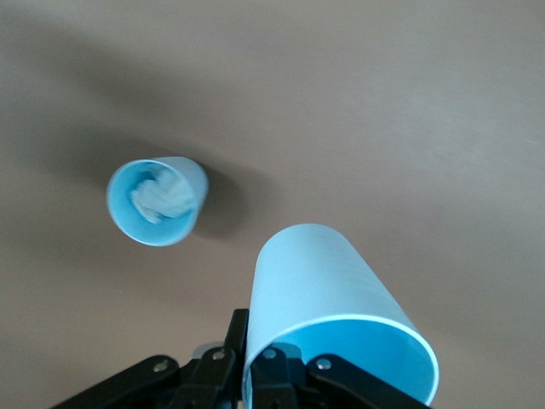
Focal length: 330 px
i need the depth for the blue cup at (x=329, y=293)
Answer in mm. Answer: Looks like 121 mm.
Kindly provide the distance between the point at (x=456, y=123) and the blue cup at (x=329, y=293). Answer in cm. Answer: Just about 28.1 cm.
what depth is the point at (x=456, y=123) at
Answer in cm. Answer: Looks like 32.3 cm.
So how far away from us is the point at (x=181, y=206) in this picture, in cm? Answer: It's roughly 30.4 cm from the lens.
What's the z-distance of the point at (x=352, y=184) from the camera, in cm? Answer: Its depth is about 34.8 cm.
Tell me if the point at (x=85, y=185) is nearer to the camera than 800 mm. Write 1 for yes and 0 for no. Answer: 1
